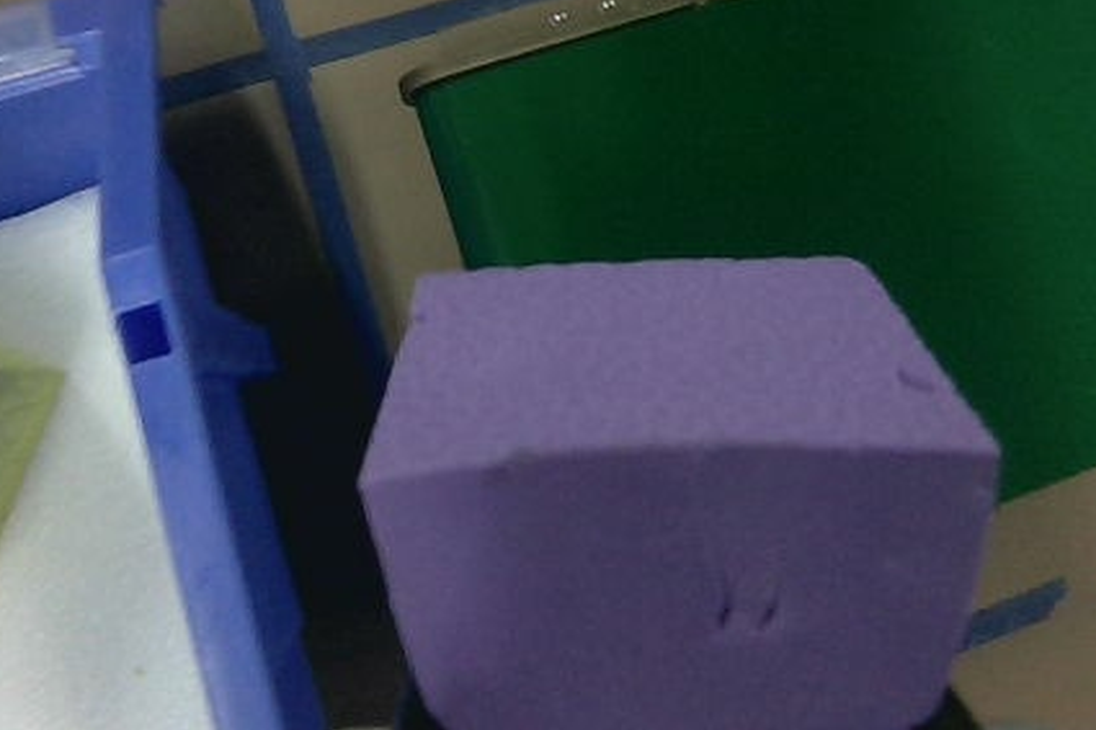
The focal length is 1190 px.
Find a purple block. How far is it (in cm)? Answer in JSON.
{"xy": [682, 496], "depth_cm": 11.1}
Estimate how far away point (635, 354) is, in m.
0.12
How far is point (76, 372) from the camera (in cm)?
32.6
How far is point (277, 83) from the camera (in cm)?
37.4
